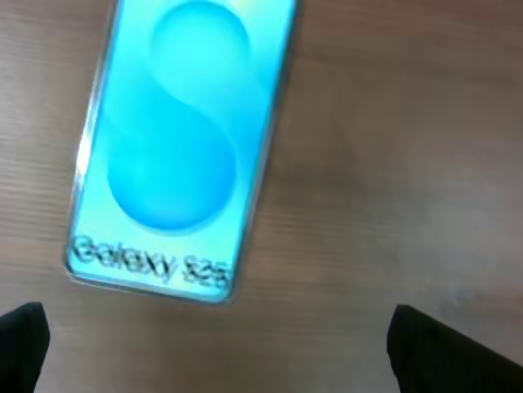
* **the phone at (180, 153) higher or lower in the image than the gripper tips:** higher
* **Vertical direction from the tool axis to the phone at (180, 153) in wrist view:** up
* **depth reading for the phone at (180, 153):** 0.14 meters
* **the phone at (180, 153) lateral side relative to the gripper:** left
